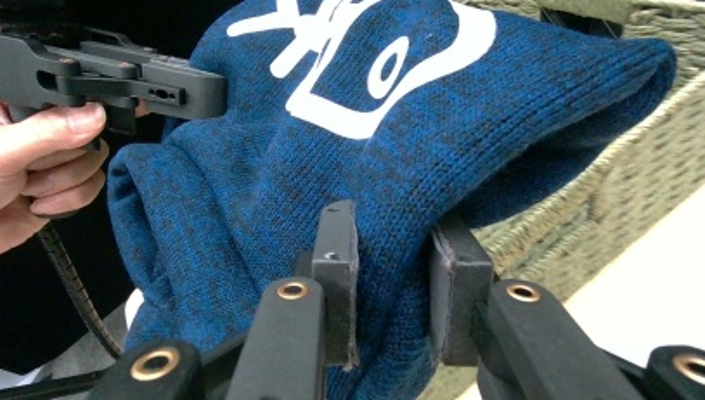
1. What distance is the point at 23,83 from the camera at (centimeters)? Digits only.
16.3
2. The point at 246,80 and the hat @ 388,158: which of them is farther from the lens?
point at 246,80
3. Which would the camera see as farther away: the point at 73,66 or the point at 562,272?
point at 562,272
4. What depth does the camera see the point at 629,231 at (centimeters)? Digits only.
26.6
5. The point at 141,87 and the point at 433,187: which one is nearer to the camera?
point at 433,187
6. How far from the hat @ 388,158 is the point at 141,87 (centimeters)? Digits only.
15.0
